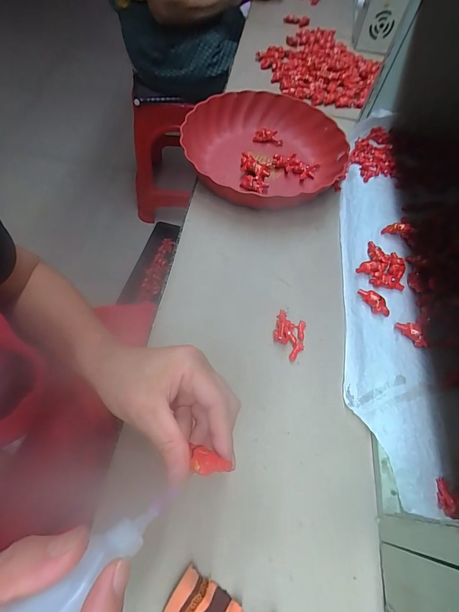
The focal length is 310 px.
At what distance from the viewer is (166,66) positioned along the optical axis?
82.9 centimetres

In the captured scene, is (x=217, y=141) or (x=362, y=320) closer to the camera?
(x=362, y=320)

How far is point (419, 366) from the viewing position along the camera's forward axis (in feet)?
1.08

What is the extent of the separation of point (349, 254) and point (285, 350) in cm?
16.7

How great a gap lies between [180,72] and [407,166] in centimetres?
73.4

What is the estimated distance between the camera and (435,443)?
29.4cm

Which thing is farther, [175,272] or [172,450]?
[175,272]

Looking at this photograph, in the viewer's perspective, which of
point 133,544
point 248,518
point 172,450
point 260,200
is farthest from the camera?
point 260,200

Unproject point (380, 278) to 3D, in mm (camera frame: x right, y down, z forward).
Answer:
(183, -33, 372)

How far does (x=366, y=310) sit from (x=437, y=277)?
0.09 metres

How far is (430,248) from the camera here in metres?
0.39

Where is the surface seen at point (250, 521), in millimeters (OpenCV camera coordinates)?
(19, 190, 270)

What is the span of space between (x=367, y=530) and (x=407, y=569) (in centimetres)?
4.3

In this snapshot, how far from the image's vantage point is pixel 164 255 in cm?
124.6

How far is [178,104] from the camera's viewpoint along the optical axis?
0.97 meters

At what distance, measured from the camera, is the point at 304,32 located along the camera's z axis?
672 millimetres

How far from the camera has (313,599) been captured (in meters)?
0.24

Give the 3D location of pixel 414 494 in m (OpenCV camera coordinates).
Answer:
(0.164, 0.168, 0.273)

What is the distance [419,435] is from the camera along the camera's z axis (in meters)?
0.30

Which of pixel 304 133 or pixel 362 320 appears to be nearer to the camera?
pixel 362 320

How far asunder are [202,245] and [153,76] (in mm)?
815

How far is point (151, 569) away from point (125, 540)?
14.4cm

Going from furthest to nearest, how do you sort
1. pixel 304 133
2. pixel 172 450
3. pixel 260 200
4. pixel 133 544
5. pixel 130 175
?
pixel 130 175 → pixel 304 133 → pixel 260 200 → pixel 172 450 → pixel 133 544
